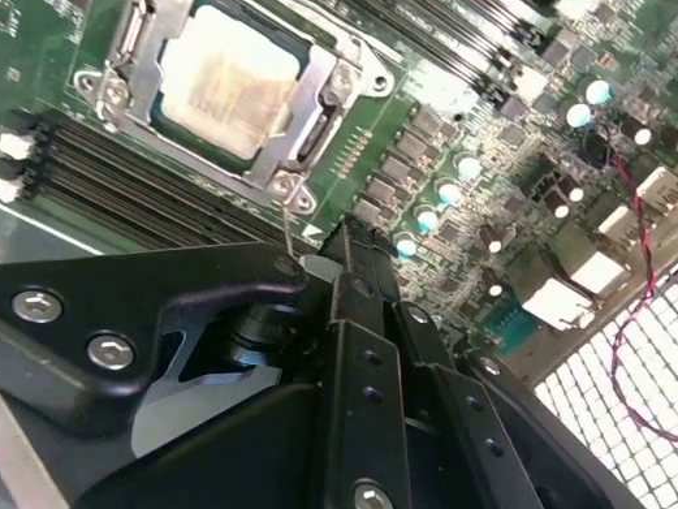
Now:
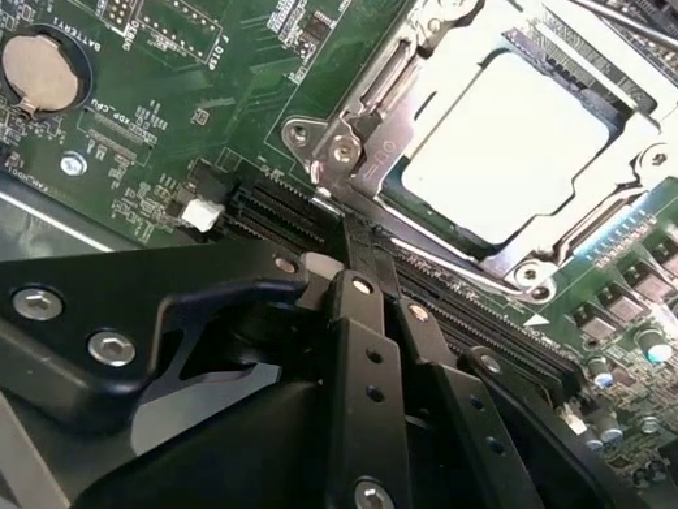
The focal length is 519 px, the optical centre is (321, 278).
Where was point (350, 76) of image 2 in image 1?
[111, 34]
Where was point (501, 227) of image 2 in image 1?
[247, 145]
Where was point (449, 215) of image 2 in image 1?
[206, 138]
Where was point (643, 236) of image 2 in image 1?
[367, 149]
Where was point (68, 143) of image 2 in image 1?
out of view
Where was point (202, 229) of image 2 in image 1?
[17, 158]
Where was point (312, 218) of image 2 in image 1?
[113, 151]
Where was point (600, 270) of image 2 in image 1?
[346, 180]
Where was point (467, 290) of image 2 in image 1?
[249, 206]
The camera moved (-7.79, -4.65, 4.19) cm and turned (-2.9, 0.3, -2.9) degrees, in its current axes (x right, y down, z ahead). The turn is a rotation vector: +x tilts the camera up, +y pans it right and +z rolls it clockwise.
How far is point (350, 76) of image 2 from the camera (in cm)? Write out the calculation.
In image 1: (111, 34)
Lens distortion: small
With the camera's turn undone = (111, 34) rotated by (2.9, -0.3, 2.9) degrees = (116, -10)
Shift in x = 116 - 350 = -234 px
Pixels from centre = 116 - 321 = -205 px
Depth = (focal length · move right - pixels from centre · move ahead) / shift = (519 · (-7.79) - (-205) · 4.19) / (-234) = (-4043.01 - (-858.95)) / (-234) = -3184.06 / (-234) = 13.6 cm
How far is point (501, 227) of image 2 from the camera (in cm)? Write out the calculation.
In image 1: (247, 145)
Lens distortion: small
With the camera's turn undone = (247, 145) rotated by (2.9, -0.3, 2.9) degrees = (251, 113)
Shift in x = 251 - 501 = -250 px
Pixels from centre = 251 - 321 = -70 px
Depth = (focal length · move right - pixels from centre · move ahead) / shift = (519 · (-7.79) - (-70) · 4.19) / (-250) = (-4043.01 - (-293.3)) / (-250) = -3749.71 / (-250) = 15.0 cm
